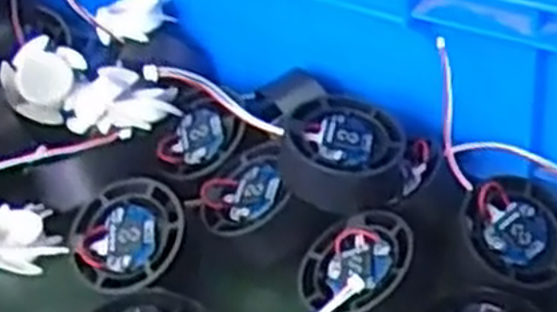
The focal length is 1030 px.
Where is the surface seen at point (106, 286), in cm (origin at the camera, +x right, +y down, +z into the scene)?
(-7.4, 5.6, 44.9)

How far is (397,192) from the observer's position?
455 mm

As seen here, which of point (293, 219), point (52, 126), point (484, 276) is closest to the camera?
point (484, 276)

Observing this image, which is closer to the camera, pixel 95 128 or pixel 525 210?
pixel 525 210

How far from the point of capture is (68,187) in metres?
0.500

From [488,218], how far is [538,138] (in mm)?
50

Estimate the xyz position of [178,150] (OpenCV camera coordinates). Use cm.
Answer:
(-4.9, -0.3, 51.1)

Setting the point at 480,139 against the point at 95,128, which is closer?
the point at 480,139

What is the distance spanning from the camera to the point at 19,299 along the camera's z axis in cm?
47.8

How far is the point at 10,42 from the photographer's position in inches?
21.90

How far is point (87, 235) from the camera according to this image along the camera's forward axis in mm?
463

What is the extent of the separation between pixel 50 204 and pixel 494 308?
0.225m

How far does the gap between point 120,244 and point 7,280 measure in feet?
0.217

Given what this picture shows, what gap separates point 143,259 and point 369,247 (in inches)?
3.85

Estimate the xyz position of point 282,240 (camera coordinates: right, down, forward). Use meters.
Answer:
(0.002, 0.038, 0.467)

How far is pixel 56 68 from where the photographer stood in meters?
0.520

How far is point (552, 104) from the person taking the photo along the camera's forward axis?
44.8cm

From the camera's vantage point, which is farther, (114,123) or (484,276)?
(114,123)

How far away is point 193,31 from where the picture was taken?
1.820 ft

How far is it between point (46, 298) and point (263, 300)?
0.324 feet

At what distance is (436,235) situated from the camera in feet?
1.500

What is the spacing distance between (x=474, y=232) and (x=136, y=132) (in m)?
0.170

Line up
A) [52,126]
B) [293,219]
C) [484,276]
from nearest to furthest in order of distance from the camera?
[484,276], [293,219], [52,126]
